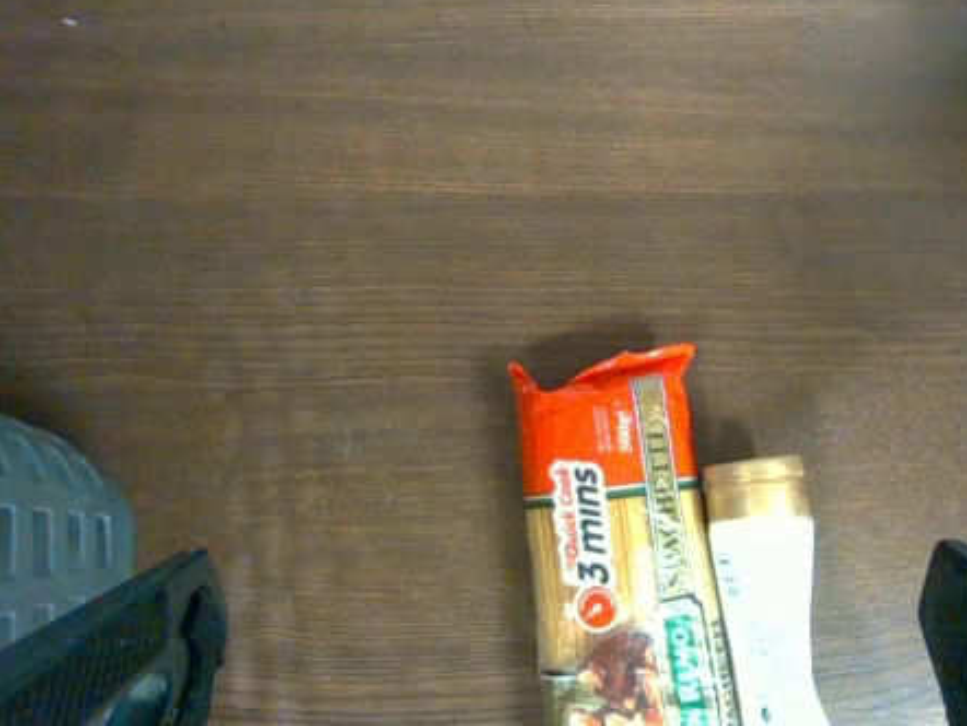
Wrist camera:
**Question:** Quick one: lateral offset from the jaws to the gray slotted basket at 3,519?
**Answer:** left by 0.189 m

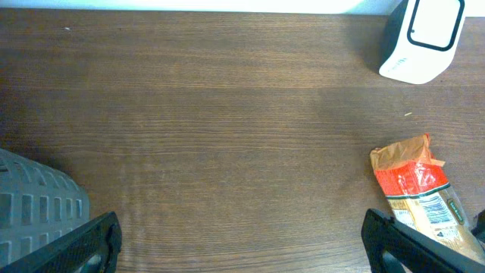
**Question:** Quick one: lateral offset from the jaws to the packet at 423,201?
**Answer:** right by 0.224 m

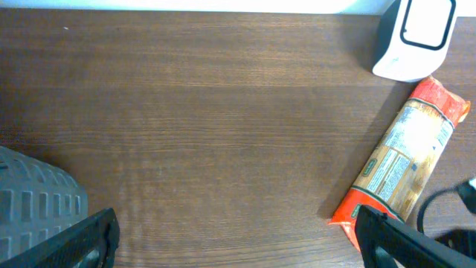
**Question:** Quick one: lateral offset from the jaws to the orange pasta packet at 392,179?
**Answer:** right by 0.226 m

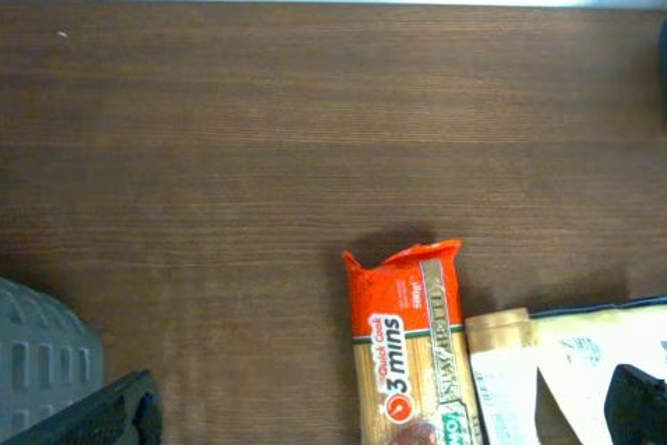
**Question:** Quick one: lateral offset from the jaws to the orange pasta packet at 420,426?
**Answer:** right by 0.024 m

